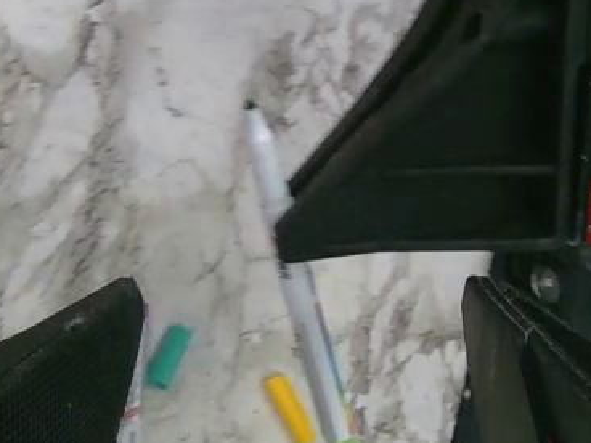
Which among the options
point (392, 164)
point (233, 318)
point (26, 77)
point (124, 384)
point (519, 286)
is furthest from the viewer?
point (519, 286)

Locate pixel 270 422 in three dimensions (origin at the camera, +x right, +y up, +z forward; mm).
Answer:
(-13, -106, 371)

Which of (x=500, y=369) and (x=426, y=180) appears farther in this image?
(x=426, y=180)

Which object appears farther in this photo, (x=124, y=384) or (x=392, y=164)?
(x=392, y=164)

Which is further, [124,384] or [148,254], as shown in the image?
[148,254]

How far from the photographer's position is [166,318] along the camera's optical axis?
354 mm

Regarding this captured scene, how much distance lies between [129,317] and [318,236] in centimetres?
7.5

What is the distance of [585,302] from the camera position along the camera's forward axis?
21.40 inches

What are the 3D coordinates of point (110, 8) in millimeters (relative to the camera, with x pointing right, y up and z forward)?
(-100, 116, 382)

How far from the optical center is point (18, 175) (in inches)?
13.11

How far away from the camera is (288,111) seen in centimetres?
43.2

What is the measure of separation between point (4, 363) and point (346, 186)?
0.375 ft

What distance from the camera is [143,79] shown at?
1.256 ft

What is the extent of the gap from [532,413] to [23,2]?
0.339 metres

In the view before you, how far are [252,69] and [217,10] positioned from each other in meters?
0.041

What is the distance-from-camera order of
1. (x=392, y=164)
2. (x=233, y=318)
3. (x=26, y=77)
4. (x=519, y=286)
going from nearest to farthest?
(x=392, y=164) < (x=26, y=77) < (x=233, y=318) < (x=519, y=286)

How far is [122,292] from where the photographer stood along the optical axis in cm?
13.6

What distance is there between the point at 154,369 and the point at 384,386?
0.148 meters

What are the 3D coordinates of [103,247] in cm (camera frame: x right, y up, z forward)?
(-9.3, -1.3, 34.7)

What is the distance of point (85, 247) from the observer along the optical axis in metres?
0.342

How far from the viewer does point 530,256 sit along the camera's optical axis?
1.708 ft

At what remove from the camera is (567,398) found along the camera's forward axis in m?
0.084
